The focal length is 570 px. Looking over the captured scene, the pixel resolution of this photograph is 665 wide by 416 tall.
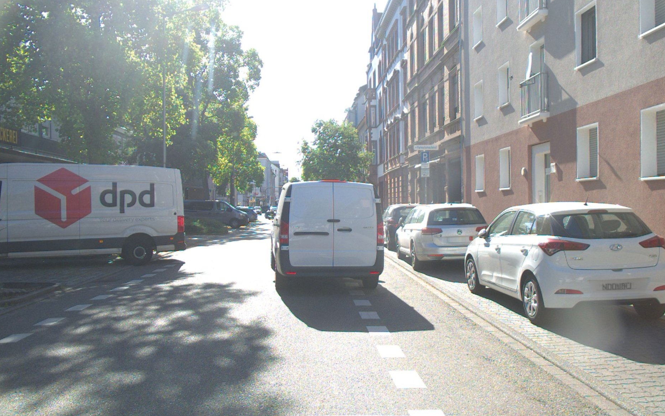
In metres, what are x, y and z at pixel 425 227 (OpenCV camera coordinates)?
(2.13, 0.42, 13.08)

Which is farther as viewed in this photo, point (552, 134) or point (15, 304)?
point (552, 134)

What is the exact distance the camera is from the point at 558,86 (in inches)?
632

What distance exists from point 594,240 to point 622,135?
706 cm

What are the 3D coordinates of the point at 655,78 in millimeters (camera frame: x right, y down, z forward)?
(6575, -2506, 11573)

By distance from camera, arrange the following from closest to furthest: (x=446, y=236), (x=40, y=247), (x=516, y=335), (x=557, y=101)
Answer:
(x=516, y=335)
(x=446, y=236)
(x=40, y=247)
(x=557, y=101)

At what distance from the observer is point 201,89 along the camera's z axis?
44907 millimetres

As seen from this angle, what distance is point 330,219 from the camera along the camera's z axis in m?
9.49

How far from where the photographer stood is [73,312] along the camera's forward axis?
8565 mm

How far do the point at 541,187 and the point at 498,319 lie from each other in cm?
1122

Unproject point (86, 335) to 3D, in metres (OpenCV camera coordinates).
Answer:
(-2.93, 1.45, 6.90)

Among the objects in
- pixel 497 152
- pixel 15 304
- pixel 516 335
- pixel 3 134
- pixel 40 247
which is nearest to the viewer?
pixel 516 335

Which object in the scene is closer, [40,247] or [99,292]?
[99,292]

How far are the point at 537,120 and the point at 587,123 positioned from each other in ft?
9.75

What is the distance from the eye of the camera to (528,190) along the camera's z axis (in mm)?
18243

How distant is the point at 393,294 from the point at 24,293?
21.4 feet

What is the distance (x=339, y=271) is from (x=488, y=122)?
1449 cm

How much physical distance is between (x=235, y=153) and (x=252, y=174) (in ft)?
34.4

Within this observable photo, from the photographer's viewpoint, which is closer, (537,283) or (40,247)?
(537,283)

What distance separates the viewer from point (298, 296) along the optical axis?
31.2ft

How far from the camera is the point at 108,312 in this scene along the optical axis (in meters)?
8.45

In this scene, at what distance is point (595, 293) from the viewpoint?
6.86 m

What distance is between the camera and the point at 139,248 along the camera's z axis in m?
15.3
